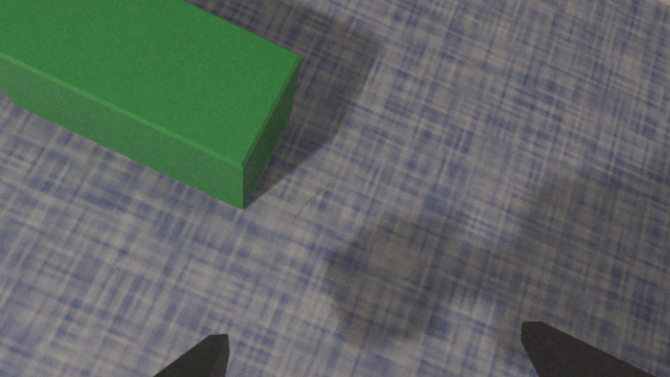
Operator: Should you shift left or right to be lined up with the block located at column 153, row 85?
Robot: left
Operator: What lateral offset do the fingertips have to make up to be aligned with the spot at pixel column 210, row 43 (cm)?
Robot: left 5.0
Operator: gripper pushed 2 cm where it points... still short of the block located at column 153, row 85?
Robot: Yes
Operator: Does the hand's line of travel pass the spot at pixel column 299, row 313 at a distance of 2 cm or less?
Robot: No
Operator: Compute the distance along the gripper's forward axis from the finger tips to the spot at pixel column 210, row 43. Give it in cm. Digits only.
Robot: 4.7
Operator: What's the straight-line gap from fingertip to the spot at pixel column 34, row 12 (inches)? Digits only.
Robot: 5.6
